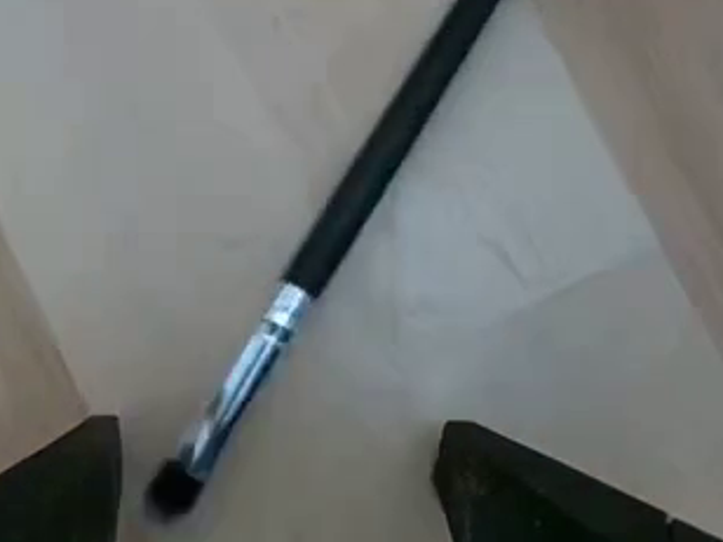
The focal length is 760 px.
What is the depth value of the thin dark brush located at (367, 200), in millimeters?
117 millimeters

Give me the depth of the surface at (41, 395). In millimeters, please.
107 millimeters

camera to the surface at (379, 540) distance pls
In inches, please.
4.4 inches

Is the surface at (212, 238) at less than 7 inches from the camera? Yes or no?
Yes

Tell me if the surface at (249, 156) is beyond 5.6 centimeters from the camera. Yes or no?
Yes

